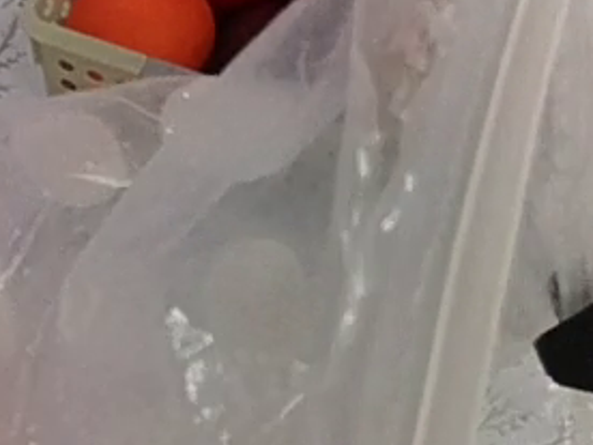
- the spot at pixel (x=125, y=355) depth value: 30.9cm.
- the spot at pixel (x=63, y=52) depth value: 30.0cm.
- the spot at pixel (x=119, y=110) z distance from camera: 34.0cm.
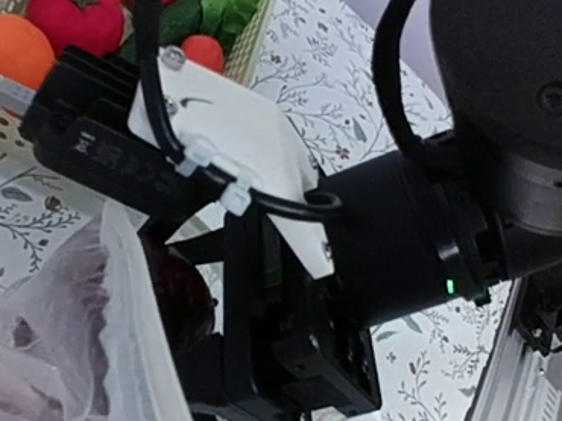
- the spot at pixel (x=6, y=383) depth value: 25.2cm.
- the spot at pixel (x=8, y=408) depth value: 24.5cm.
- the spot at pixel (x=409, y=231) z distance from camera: 15.3cm.
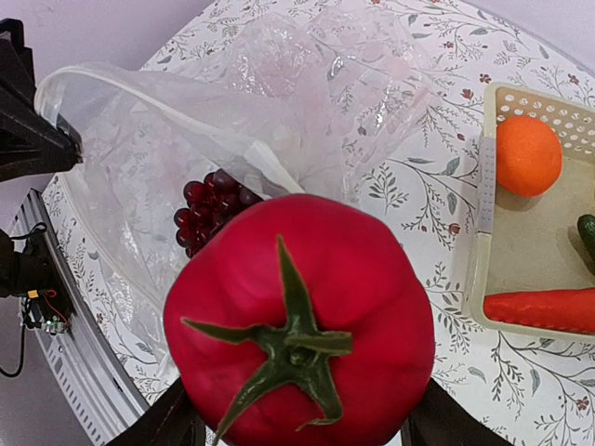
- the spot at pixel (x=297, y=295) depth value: 6.4cm.
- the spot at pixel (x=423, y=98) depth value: 33.0cm.
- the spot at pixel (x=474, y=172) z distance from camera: 29.1cm.
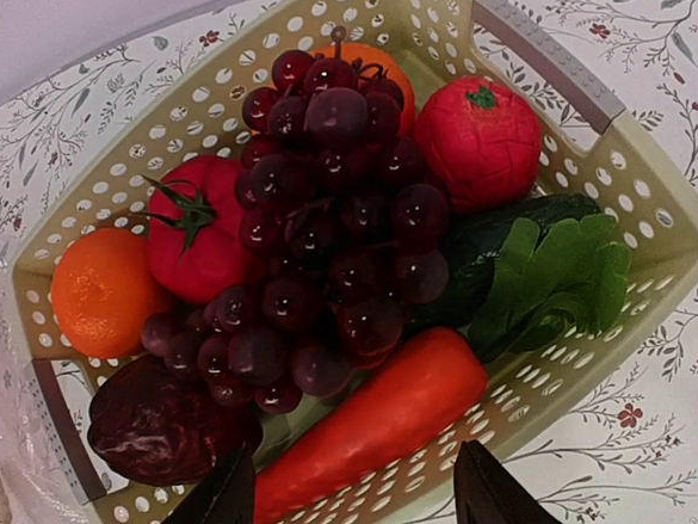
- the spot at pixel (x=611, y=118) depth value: 12.3cm.
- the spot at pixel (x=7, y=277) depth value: 17.9cm.
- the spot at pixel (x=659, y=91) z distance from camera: 19.8cm.
